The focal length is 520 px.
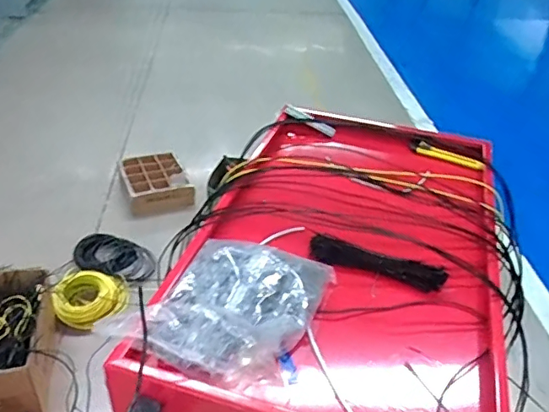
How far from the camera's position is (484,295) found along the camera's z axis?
68.3cm

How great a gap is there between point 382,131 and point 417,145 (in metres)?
0.079

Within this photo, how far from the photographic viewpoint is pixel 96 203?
222.3cm

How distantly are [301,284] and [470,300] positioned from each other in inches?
9.23

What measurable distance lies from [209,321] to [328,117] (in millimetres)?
653

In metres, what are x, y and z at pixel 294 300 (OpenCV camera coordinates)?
(0.024, 0.112, 0.618)

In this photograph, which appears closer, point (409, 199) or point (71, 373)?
point (409, 199)

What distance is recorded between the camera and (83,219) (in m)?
2.208

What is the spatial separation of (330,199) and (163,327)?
0.343 meters

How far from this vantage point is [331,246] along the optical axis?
0.734m

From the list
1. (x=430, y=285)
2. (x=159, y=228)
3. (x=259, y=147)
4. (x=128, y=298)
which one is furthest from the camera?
(x=159, y=228)

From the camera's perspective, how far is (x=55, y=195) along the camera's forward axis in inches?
89.34

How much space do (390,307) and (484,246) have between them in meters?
0.175

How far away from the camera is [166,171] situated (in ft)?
7.459

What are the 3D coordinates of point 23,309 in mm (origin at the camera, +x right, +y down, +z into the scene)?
(-732, 301, 1526)

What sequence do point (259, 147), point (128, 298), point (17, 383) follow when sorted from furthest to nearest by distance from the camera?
1. point (128, 298)
2. point (17, 383)
3. point (259, 147)

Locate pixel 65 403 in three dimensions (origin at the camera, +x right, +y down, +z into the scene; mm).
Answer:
(-565, 532, 1415)

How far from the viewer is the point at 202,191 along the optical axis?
7.522ft

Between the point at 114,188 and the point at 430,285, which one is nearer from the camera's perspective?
the point at 430,285

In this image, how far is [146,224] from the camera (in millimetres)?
2228

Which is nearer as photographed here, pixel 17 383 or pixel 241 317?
pixel 241 317

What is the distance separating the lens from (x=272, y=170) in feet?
2.790

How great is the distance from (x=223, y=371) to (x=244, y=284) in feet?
0.459
